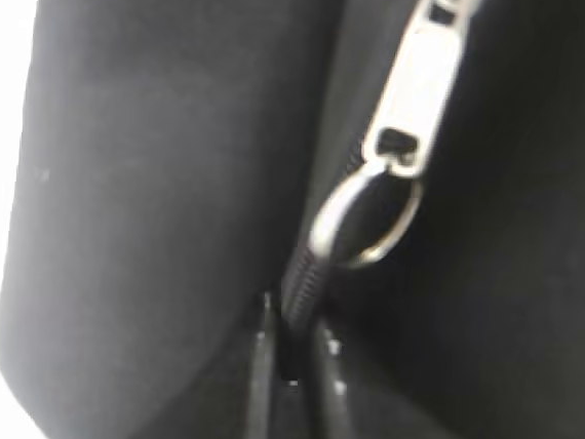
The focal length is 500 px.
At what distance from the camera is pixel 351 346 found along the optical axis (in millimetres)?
94

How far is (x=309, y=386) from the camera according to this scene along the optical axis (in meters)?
0.10

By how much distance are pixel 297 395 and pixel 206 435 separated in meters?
0.04

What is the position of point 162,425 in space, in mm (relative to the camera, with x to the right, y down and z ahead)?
(-18, 28, 69)

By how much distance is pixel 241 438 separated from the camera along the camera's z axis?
66 millimetres

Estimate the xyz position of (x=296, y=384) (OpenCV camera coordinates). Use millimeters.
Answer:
(1, 35, 109)

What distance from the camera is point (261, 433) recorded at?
0.07 m

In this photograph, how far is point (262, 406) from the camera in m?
0.08

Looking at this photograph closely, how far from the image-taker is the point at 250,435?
6.7cm

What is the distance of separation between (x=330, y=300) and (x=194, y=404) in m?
0.05

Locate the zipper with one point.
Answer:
(404, 112)

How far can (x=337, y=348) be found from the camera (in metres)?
0.09

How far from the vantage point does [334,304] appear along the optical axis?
0.12m
